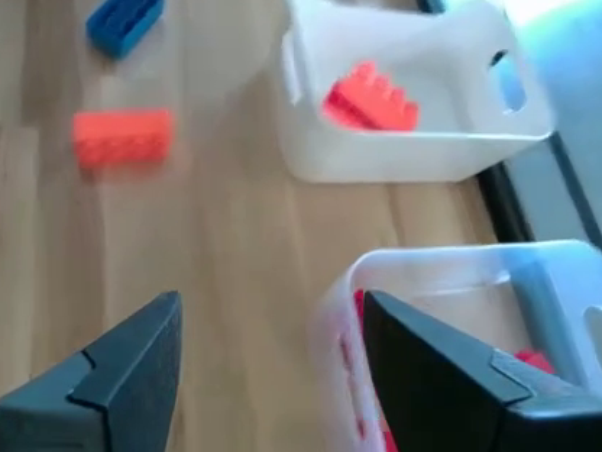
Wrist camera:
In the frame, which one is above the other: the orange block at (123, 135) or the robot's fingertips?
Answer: the orange block at (123, 135)
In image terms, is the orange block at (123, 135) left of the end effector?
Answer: yes
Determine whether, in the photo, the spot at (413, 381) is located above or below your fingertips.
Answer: below
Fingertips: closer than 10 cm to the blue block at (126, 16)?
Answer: no
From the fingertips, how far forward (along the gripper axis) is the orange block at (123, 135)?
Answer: 21.8 cm
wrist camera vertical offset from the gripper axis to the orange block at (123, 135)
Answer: up: 0.5 cm
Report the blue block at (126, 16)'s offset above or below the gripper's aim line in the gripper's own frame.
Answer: up: 8.3 cm
